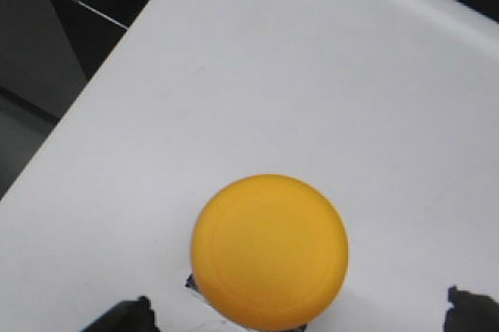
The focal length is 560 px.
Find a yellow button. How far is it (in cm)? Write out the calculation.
Position in the image: (269, 243)
Opposite edges: (269, 174), (269, 331)
Size in pixels = 331 - 174 = 157 px
Physical size: about 3.8 cm
Depth = focal length * physical size / size in pixels = 560 * 3.8 / 157 = 13.6 cm
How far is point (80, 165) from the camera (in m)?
0.209
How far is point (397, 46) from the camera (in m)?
0.242
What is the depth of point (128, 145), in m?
0.214
